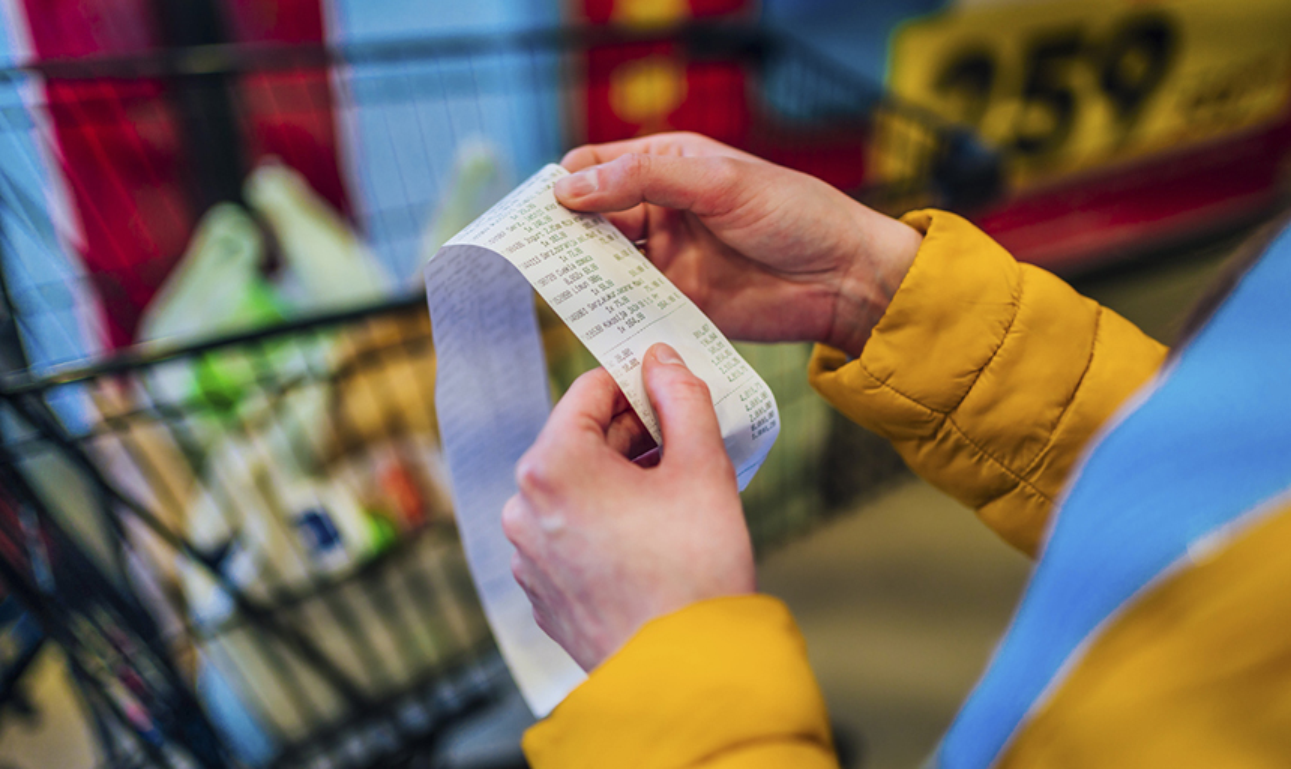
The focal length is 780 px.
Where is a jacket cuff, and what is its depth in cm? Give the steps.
Location: (926, 331)
Edges: (860, 424), (993, 241)
Apparent size = √((993 − 860)² + (424 − 241)²) = 226 px
Physical size ≈ 9.7 cm
Distance = focal length × physical size / apparent size = 780 × 9.7 / 226 = 33.5 cm
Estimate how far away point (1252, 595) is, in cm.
18.1
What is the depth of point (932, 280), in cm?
33.2
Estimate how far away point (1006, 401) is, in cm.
33.7
